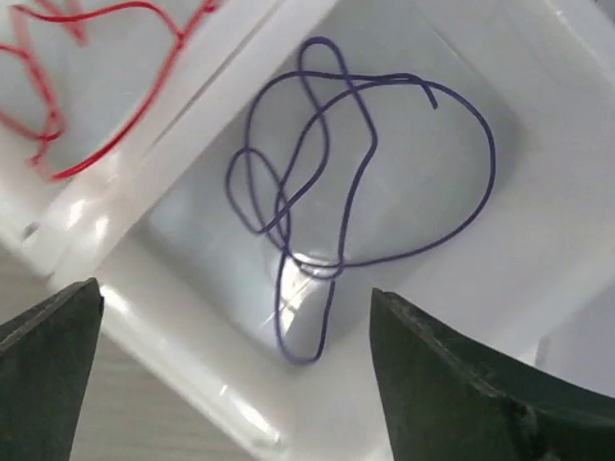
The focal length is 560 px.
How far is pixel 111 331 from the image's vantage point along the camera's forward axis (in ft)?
0.657

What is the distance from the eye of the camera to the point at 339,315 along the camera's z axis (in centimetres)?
24.7

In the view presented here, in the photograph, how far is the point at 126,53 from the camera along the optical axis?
21.5cm

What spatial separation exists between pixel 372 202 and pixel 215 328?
3.32 inches

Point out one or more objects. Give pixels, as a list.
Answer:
- purple cable (344, 200)
- red cable (77, 34)

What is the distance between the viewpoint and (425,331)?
0.111 metres

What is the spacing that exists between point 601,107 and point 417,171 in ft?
0.260

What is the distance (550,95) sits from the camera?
7.40 inches

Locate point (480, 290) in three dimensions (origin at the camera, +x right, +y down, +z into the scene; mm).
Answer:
(58, 21, 196)

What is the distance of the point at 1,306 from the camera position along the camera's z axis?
0.237m

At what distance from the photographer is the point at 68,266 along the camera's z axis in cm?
16.3

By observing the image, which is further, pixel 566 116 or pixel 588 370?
pixel 588 370

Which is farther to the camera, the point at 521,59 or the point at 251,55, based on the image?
the point at 521,59

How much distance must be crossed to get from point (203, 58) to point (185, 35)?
10 millimetres

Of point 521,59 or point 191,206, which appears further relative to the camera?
point 191,206

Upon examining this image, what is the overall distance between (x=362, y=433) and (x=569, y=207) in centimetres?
10.0

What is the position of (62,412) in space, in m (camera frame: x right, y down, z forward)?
(-0.053, 0.039, 0.114)

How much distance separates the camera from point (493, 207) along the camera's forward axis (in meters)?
0.235
